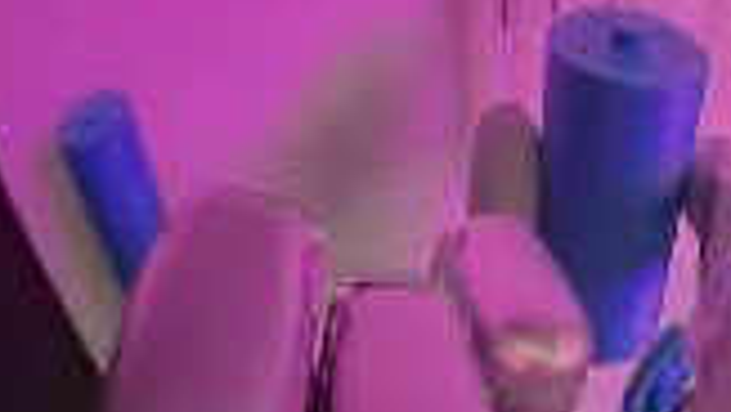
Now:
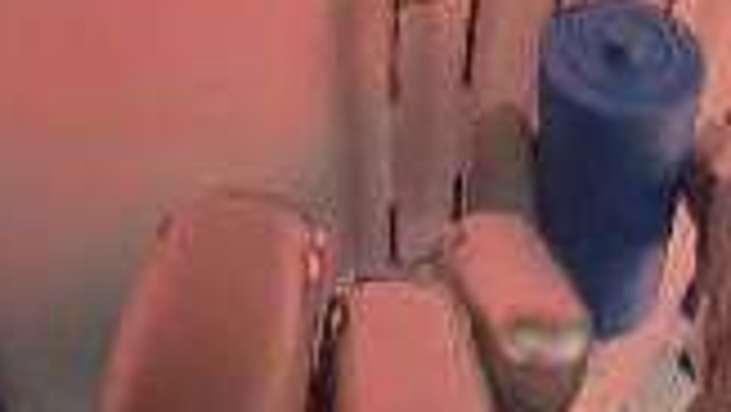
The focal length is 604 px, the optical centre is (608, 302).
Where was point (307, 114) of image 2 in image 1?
[433, 49]
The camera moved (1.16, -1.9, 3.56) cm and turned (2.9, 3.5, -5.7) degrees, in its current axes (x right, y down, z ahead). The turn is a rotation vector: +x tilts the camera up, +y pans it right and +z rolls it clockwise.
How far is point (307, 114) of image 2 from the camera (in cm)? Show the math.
Same point in image 1: (433, 49)
Lens distortion: too large to triangulate
Depth ≈ 10.9 cm
